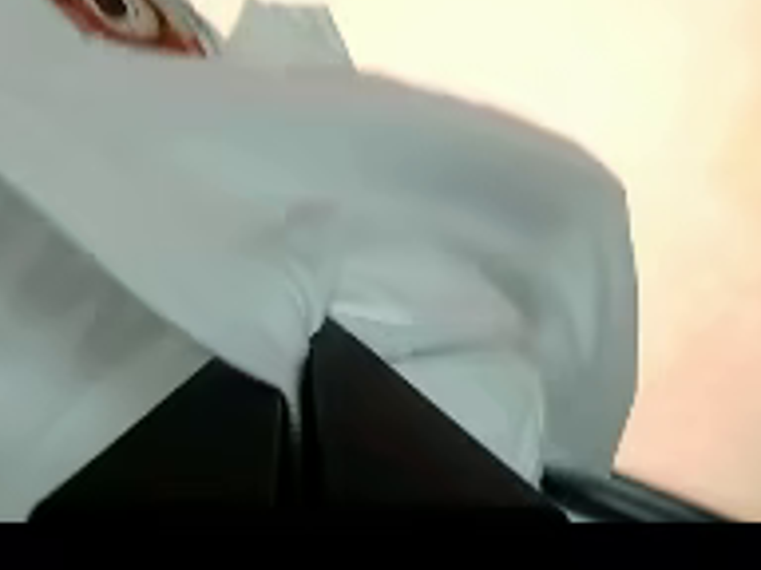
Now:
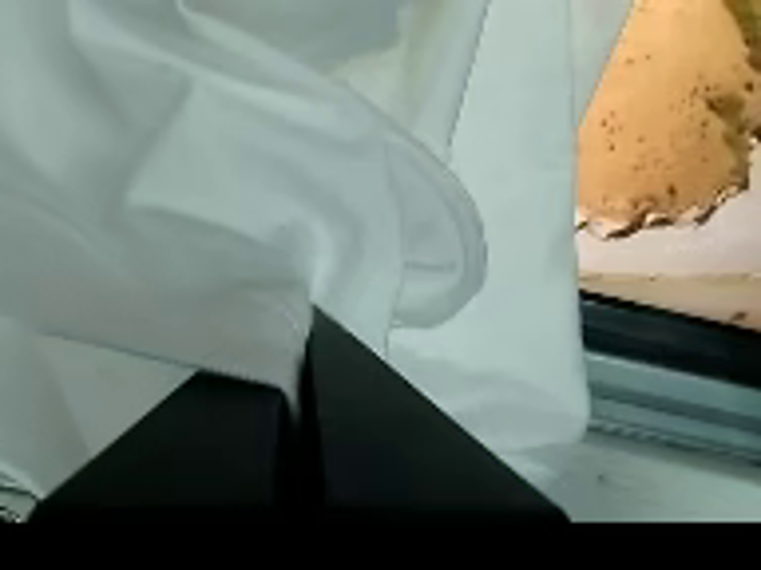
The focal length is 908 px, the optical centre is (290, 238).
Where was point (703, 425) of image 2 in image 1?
out of view
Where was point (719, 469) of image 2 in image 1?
out of view
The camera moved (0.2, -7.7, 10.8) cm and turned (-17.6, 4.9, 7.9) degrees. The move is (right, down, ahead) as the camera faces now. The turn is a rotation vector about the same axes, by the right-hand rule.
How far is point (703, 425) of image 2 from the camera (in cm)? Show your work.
Same point in image 1: out of view, so can't triangulate
Depth: about 41.8 cm
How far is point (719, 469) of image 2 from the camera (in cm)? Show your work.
Same point in image 1: out of view, so can't triangulate
Depth: about 42.5 cm
